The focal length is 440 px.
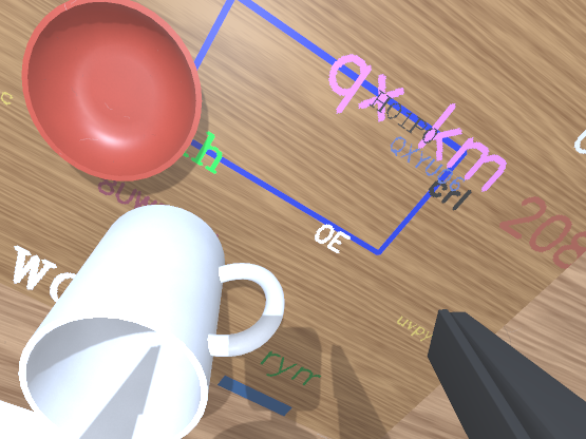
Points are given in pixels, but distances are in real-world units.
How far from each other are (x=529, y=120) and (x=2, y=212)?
32.2 centimetres

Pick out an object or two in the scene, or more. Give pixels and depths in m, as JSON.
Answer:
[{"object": "bowl", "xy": [111, 88], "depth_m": 0.232}, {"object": "mug", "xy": [131, 362], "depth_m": 0.245}]

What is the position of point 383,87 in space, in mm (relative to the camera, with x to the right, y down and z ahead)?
(49, -73, 249)

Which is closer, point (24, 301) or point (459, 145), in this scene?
point (459, 145)

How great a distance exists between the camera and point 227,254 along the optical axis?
28.4 centimetres

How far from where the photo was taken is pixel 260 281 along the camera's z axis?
0.798 ft

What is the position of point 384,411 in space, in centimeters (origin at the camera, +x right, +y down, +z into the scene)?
(7.2, 15.2, 35.2)

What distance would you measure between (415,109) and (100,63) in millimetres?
175

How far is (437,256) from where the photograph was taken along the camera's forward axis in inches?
11.67

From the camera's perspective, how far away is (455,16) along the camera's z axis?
9.35 inches

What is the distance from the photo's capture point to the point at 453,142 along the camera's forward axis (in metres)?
0.27

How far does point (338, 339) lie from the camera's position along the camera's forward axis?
31.9 cm

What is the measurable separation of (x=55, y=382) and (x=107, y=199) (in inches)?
4.39

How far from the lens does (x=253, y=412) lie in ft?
1.13

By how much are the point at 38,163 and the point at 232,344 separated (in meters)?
0.17

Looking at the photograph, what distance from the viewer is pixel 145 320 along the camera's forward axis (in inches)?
6.58
